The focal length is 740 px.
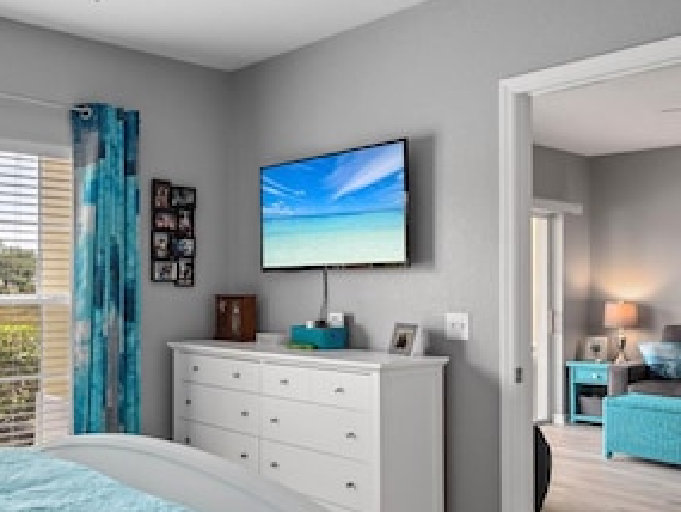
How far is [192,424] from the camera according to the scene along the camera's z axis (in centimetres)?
380

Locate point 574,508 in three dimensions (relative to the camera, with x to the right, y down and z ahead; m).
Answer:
(1.33, 1.48, 4.52)

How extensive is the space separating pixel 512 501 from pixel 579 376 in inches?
173

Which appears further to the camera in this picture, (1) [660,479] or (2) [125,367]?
(1) [660,479]

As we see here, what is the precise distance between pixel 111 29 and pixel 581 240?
18.1ft

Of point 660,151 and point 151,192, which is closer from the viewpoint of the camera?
point 151,192

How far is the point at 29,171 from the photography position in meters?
3.51

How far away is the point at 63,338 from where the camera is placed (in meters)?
3.59

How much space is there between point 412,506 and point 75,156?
2306mm

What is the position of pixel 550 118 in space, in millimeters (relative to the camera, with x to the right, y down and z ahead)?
(1555, -1041, 6081)

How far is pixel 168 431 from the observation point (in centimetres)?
396

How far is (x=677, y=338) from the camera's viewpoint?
23.1 feet

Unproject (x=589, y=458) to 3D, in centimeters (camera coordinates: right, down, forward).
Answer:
(183, 154, 590)

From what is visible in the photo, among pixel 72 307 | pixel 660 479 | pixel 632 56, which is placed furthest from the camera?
pixel 660 479

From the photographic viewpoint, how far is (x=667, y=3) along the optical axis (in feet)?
9.31

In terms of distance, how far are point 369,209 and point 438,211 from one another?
0.35 metres

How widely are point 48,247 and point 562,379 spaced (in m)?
5.32

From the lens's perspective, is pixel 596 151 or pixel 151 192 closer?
pixel 151 192

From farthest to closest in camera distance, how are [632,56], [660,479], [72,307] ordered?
[660,479]
[72,307]
[632,56]

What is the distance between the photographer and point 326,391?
319cm

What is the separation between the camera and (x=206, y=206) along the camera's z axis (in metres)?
4.25

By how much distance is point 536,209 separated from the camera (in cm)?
719

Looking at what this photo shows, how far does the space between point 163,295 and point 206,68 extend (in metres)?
1.37
